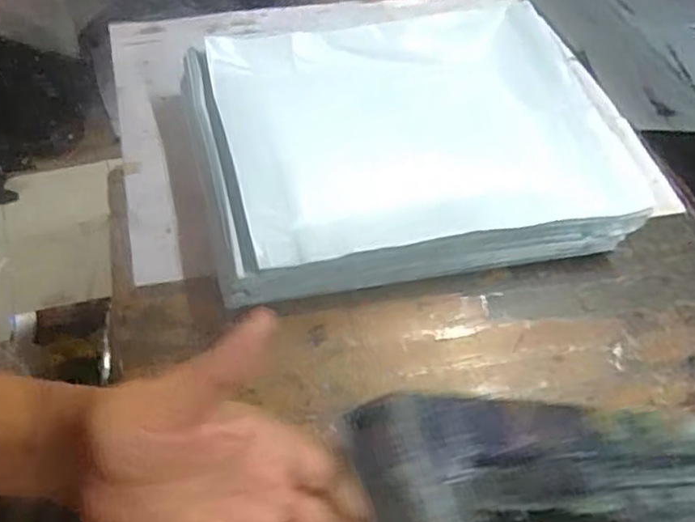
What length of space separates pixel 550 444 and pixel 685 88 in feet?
4.743

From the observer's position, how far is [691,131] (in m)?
1.475

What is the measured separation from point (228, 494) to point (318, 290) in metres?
0.445

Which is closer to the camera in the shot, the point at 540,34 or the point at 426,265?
the point at 426,265

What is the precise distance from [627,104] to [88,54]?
1.453 metres

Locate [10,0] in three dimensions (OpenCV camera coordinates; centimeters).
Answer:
(-98.8, -76.6, 169.8)

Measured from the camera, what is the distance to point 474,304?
0.792 metres

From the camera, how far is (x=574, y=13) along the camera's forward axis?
66.75 inches

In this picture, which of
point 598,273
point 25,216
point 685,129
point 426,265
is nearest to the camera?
point 426,265

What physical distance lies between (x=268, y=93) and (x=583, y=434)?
1.922ft

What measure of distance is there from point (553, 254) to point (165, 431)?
0.656 m

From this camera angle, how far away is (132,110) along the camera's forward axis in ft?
2.801

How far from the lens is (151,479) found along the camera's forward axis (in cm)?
30.2

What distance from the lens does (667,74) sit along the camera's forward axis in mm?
1590

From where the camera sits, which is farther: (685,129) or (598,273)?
(685,129)

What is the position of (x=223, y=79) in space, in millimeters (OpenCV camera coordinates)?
(-162, -236, 808)

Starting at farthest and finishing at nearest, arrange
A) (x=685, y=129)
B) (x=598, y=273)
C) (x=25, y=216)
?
(x=25, y=216) > (x=685, y=129) > (x=598, y=273)

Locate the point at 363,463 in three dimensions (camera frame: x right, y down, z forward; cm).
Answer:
(0.5, 9.0, 30.7)

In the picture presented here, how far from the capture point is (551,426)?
380 mm

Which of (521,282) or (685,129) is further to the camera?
(685,129)

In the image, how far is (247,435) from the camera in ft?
0.990

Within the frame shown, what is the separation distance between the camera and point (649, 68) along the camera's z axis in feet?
5.227

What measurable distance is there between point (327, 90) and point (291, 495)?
635 millimetres
